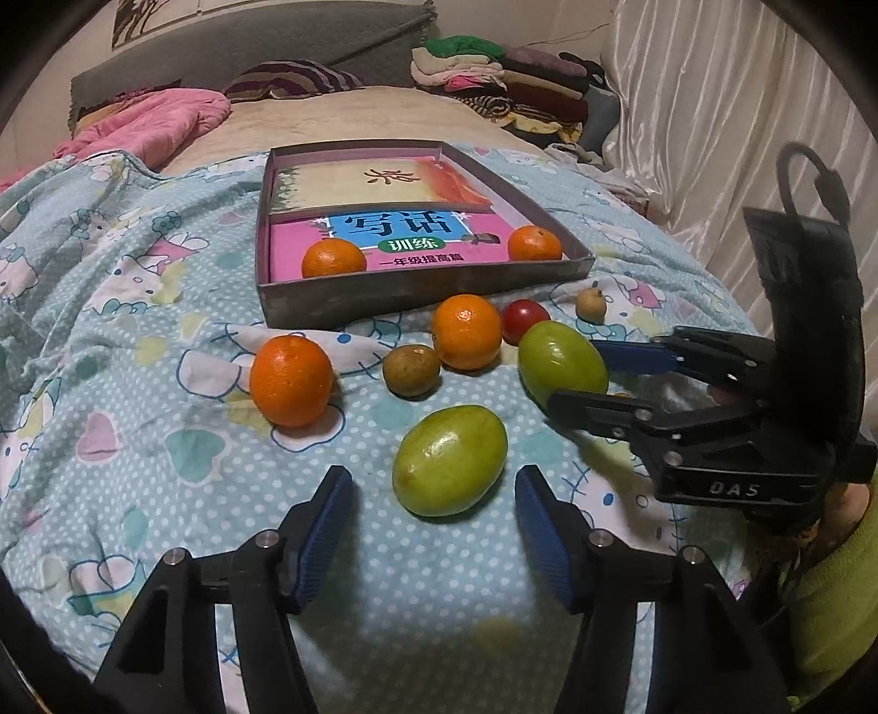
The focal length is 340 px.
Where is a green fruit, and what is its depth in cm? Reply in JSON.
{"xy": [450, 461], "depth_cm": 12.0}
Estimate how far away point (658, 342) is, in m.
0.17
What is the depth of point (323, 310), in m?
0.17
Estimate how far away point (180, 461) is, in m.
0.10
